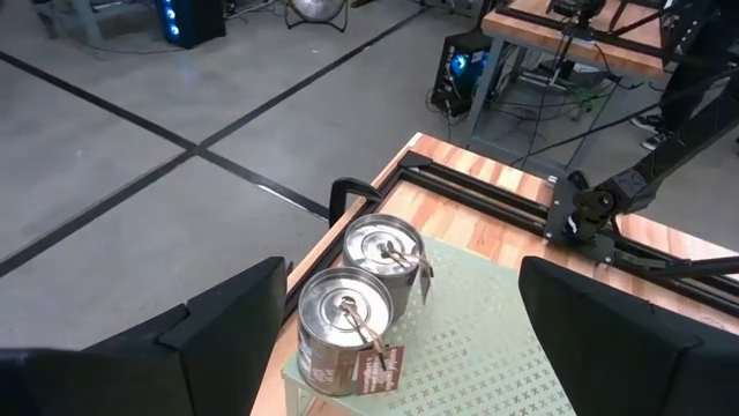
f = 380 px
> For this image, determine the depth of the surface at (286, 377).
That's 35.1 centimeters.
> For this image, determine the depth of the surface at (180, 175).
That's 200.7 centimeters.
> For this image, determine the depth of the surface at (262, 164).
That's 213.7 centimeters.
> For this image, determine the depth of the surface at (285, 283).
That's 11.2 centimeters.
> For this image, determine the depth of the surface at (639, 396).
That's 6.6 centimeters.
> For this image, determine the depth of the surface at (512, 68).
That's 283.9 centimeters.
